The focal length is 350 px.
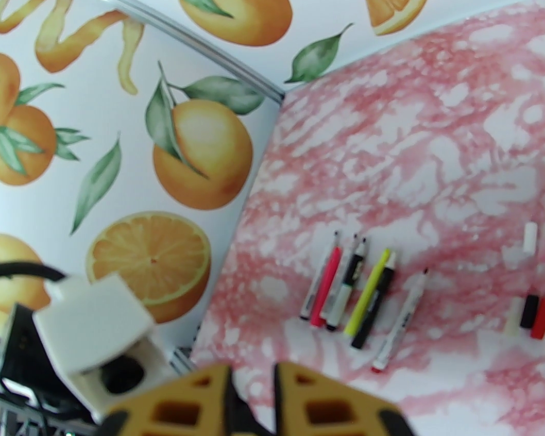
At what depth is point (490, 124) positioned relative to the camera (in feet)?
1.152

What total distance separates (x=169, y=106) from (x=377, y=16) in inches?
20.57

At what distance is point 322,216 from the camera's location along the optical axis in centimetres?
55.9

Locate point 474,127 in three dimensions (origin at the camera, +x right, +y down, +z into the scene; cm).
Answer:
(26.1, -11.4, 37.1)

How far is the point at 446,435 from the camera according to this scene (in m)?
0.249

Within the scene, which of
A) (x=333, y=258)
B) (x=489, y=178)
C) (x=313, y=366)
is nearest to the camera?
(x=489, y=178)

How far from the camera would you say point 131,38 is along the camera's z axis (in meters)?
0.713

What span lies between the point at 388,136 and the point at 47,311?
0.506 meters

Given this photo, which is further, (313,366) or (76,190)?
(76,190)

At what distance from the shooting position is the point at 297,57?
76.1cm

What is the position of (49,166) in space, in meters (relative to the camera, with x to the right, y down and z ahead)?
(-0.484, -0.110, 0.624)

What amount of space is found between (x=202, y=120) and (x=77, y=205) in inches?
14.61

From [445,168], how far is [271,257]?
0.349 m

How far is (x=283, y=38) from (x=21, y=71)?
0.622 metres

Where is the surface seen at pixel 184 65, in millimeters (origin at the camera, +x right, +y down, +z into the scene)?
(-220, -388, 796)

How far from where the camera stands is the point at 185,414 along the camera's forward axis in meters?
0.071

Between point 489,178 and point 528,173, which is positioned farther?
point 489,178

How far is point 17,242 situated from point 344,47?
2.726 feet

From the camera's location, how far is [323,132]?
65.3 cm

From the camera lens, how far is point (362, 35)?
614mm

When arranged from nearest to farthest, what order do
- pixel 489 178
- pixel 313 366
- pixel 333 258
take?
pixel 489 178
pixel 313 366
pixel 333 258

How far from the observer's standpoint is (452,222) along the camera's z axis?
359 mm

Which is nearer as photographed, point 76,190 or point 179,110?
point 76,190
